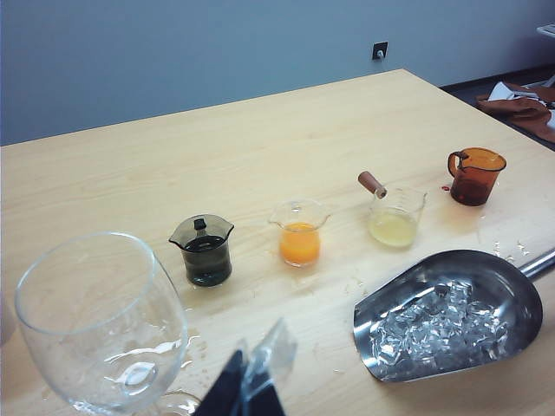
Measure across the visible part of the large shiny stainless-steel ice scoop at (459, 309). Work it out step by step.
Physical size ≈ 16.9 cm
Opposite edges: (354, 332), (537, 292)
Size in pixels = √((537 − 354)² + (332 − 292)²) = 187 px
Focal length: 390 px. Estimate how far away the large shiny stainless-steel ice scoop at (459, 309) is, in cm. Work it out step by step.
Depth = focal length × physical size ÷ size in pixels = 390 × 16.9 ÷ 187 = 35.2 cm
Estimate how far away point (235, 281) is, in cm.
44.4
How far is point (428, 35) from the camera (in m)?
2.308
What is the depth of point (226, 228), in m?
0.425
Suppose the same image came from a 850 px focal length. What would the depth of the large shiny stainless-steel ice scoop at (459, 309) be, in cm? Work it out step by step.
Depth = focal length × physical size ÷ size in pixels = 850 × 16.9 ÷ 187 = 76.8 cm
